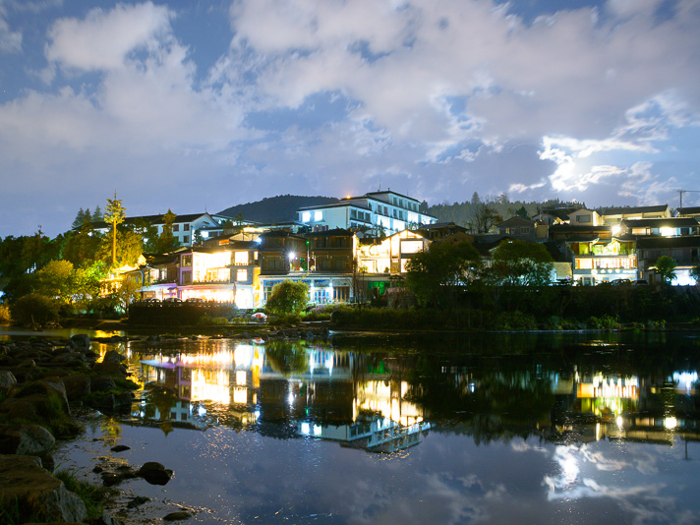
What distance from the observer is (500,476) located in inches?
314

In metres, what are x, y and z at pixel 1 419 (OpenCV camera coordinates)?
(-6.50, 2.93, 9.14)

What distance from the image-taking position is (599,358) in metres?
24.9

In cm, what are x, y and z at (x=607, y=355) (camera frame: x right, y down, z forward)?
(1322, 482, 2640)

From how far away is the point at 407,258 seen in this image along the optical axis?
60.2m

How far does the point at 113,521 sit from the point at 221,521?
49.9 inches

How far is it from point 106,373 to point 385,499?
1355 centimetres

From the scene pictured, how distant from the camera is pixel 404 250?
2424 inches

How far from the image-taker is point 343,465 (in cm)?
834

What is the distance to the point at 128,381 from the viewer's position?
15775 millimetres

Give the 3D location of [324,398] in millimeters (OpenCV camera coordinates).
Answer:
(-703, 3779, 13875)

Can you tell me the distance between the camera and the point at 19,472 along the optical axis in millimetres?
5546

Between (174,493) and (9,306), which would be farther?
(9,306)

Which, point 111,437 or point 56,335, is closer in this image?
point 111,437

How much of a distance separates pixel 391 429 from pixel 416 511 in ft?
13.5

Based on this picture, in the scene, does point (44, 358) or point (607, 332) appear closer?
point (44, 358)

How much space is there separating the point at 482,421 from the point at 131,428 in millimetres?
7689

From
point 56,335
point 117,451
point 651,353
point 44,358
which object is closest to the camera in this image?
point 117,451

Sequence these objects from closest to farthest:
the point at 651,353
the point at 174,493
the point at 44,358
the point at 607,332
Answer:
the point at 174,493 < the point at 44,358 < the point at 651,353 < the point at 607,332

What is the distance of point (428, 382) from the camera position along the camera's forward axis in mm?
16873

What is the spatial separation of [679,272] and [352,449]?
2567 inches

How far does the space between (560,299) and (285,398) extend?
140 ft

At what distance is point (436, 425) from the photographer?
11.0 m
